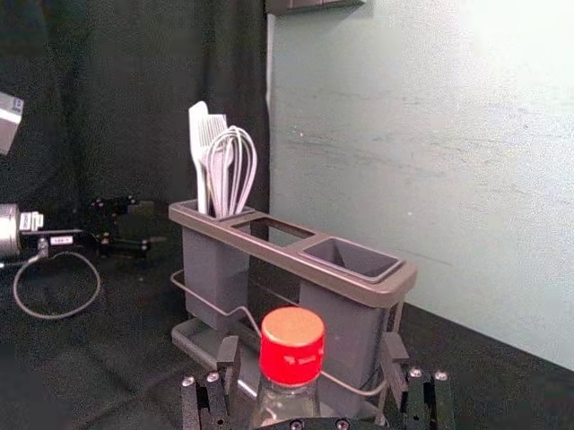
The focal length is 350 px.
**Question:** The red cap at (293, 344): more than 30 centimeters from the lens or not? Yes or no?
**Answer:** No.

**Question:** Depth to point (147, 195), please. Answer in a sentence.
**Answer:** Point (147, 195) lies at roughly 89.8 centimeters from the camera.

**Question:** How far apart are the red cap at (293, 344) and point (405, 72) in real space, point to point? Answer in a sentence.
**Answer:** Going straight from the red cap at (293, 344) to point (405, 72) covers 71.0 centimeters.

**Question:** Along the viewing direction, how far away is point (133, 147)? Answer in a sentence.
**Answer:** The distance from the camera to point (133, 147) comes out to 84.1 centimeters.

